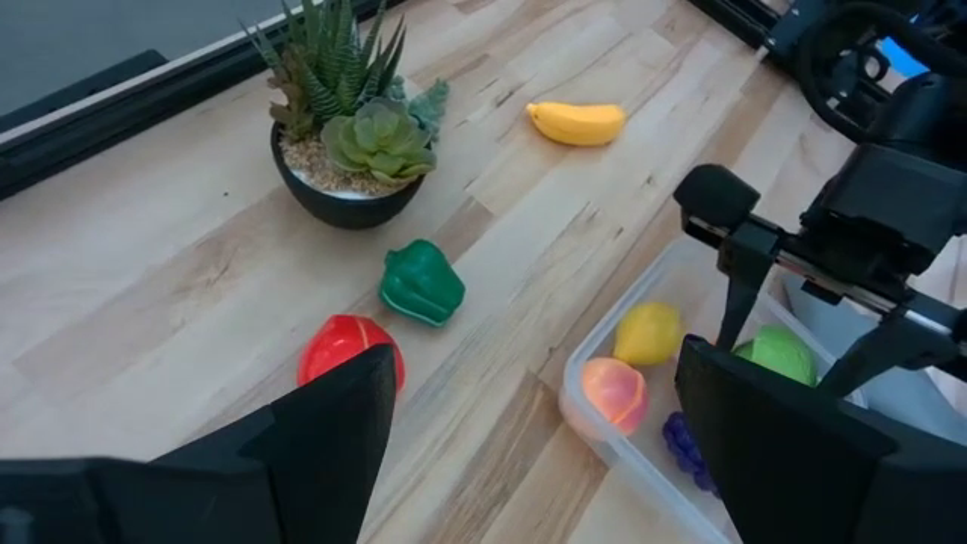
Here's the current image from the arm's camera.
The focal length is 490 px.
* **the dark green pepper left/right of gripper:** left
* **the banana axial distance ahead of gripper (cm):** 36
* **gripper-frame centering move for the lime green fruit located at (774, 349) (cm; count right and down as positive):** 15, 8
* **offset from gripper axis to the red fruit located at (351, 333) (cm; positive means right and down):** -9, 7
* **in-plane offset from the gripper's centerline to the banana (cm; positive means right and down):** 7, -3
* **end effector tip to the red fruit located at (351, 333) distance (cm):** 19
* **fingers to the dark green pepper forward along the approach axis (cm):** 19
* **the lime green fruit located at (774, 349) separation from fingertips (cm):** 23
